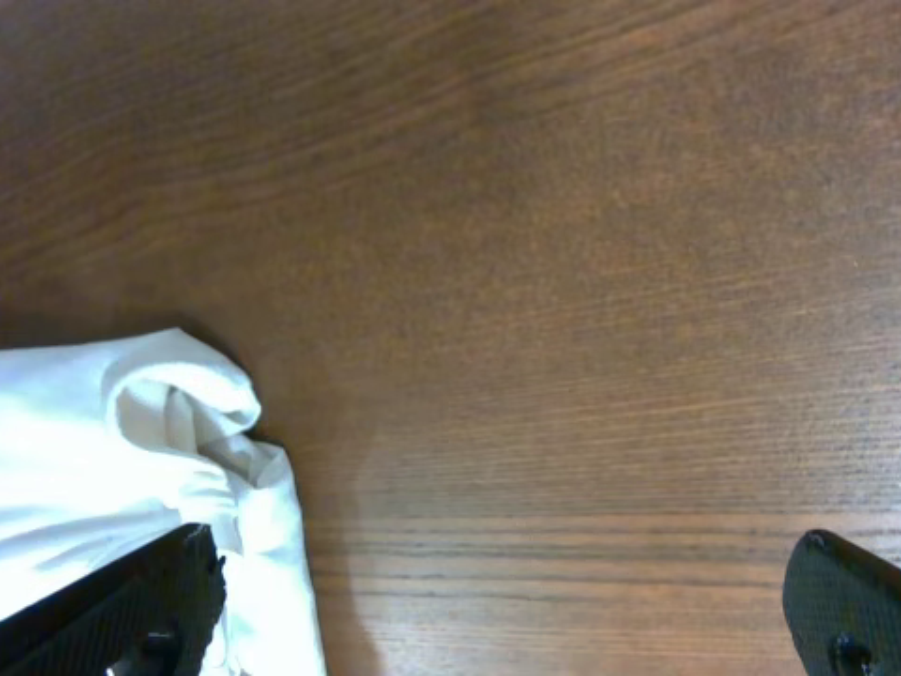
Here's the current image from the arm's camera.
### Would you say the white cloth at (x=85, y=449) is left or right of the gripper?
left

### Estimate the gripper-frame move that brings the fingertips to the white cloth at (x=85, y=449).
17.5 centimetres left, 7.6 centimetres down and 13.6 centimetres forward

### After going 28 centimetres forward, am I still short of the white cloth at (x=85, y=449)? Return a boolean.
false

